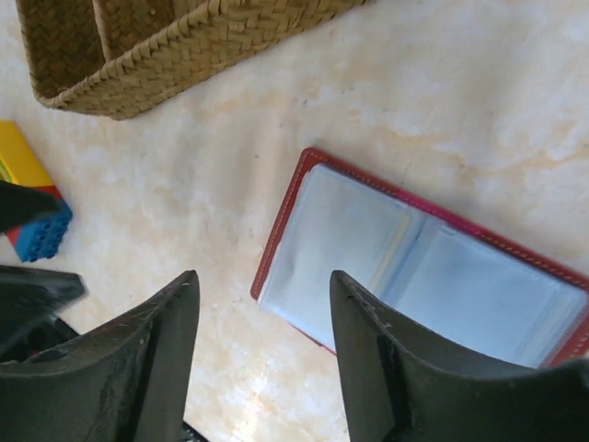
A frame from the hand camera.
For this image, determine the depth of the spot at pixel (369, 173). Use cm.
21.3 centimeters

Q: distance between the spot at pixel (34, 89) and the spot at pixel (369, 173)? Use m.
0.225 meters

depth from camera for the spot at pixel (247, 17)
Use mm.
187 millimeters

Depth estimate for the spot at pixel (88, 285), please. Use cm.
36.9 centimeters

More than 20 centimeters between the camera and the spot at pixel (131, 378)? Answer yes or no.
no

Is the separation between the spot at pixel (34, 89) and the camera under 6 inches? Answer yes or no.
no

